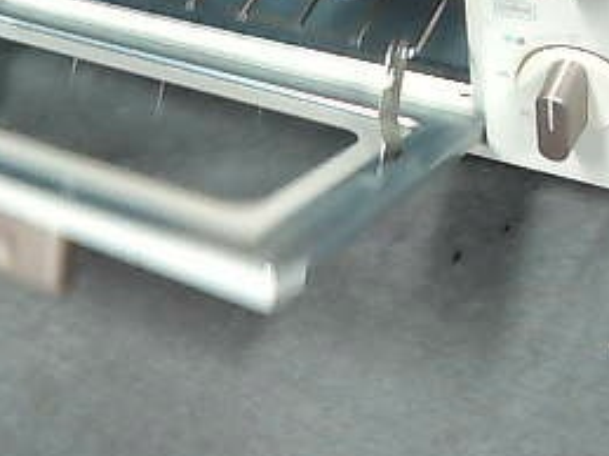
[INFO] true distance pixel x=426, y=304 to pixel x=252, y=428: 3.3 inches.
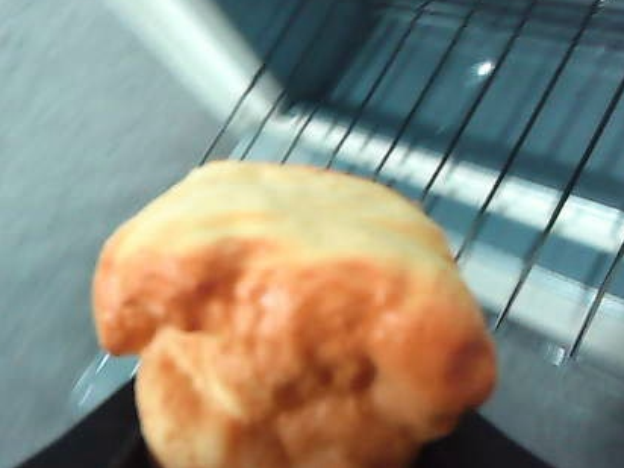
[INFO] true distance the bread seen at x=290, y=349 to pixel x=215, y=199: 1.0 inches.
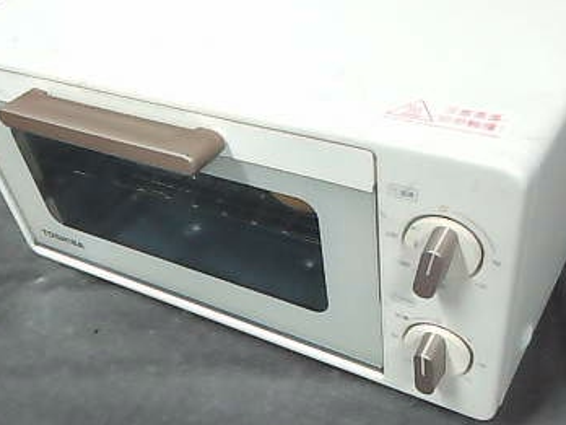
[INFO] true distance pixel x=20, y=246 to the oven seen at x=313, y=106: 14.3 inches.
